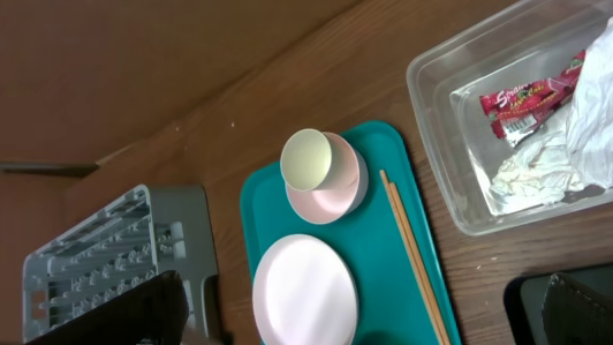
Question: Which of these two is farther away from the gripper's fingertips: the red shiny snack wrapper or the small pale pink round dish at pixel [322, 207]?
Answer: The small pale pink round dish.

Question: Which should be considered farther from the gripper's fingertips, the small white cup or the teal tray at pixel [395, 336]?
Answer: The teal tray.

